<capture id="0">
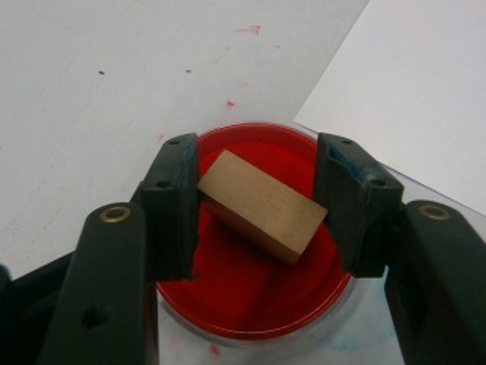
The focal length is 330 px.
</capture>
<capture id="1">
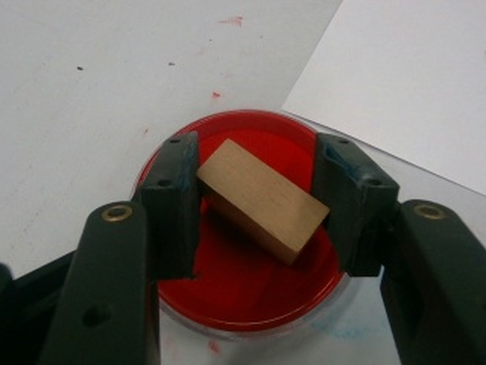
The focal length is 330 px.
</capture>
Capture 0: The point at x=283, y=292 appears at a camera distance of 4 in.
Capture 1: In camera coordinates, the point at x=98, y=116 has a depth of 6 in.
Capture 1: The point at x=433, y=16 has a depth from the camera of 6 in.
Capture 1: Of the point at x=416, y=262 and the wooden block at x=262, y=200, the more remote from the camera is the wooden block at x=262, y=200.
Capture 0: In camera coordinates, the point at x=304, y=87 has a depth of 6 in.
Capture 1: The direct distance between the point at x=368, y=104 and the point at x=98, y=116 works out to 5 in.
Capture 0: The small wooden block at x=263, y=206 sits 4 in from the camera.
